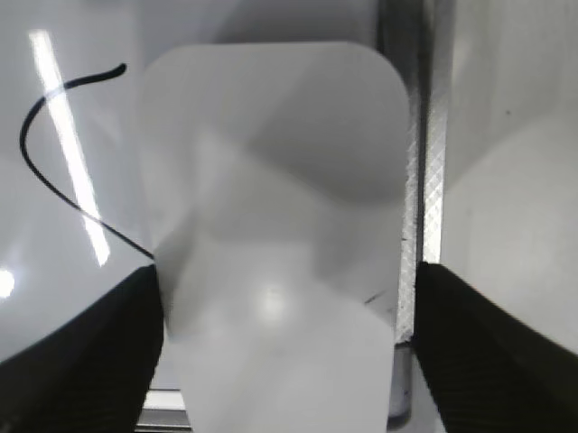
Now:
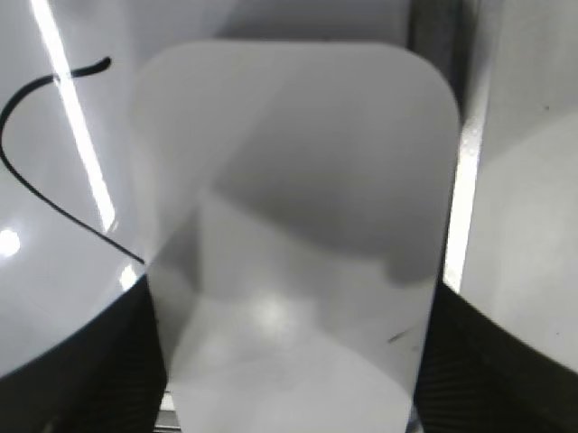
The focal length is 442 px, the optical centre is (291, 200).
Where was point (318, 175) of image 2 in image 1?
[302, 157]
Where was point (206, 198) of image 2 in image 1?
[205, 177]
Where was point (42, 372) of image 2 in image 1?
on the gripper
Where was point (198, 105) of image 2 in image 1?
[200, 96]
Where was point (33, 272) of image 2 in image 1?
[42, 269]
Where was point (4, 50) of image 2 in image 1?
[32, 58]
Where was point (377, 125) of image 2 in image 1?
[352, 113]
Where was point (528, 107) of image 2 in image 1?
[491, 113]
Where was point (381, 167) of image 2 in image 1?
[356, 150]
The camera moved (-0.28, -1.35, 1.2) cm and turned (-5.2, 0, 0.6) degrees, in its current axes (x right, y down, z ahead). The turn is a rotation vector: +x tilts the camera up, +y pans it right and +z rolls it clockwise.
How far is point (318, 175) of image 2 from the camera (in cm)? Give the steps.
In image 1: (302, 157)
Lens distortion: small
With the camera's turn undone = (302, 157) rotated by (5.2, 0, -0.6) degrees = (301, 116)
Disparity in y = 116 - 175 = -59 px
Pixels from centre = 116 - 200 = -84 px
Depth = (focal length * move down - pixels from centre * move ahead) / disparity = (442 * (-1.35) - (-84) * 1.2) / (-59) = (-596.7 - (-100.8)) / (-59) = -495.9 / (-59) = 8.4 cm
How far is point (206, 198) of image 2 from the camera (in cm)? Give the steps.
In image 1: (205, 177)
Lens distortion: small
With the camera's turn undone = (205, 177) rotated by (5.2, 0, -0.6) degrees = (204, 137)
Disparity in y = 137 - 198 = -61 px
Pixels from centre = 137 - 200 = -63 px
Depth = (focal length * move down - pixels from centre * move ahead) / disparity = (442 * (-1.35) - (-63) * 1.2) / (-61) = (-596.7 - (-75.6)) / (-61) = -521.1 / (-61) = 8.5 cm
